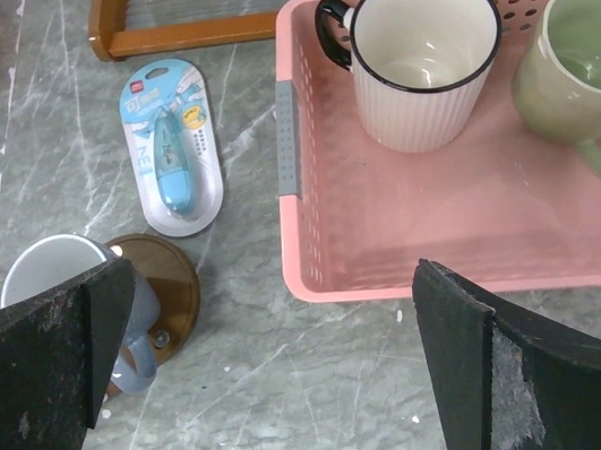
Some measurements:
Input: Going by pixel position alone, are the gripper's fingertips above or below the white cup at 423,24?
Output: Below.
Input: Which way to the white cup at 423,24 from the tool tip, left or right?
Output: Right.
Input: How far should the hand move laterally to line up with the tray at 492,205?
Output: Right: 15.0 cm.
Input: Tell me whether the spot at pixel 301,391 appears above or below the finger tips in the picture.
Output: Below.
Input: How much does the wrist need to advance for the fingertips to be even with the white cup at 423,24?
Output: 23.7 cm.
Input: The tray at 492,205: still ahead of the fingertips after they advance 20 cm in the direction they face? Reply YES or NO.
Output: NO.
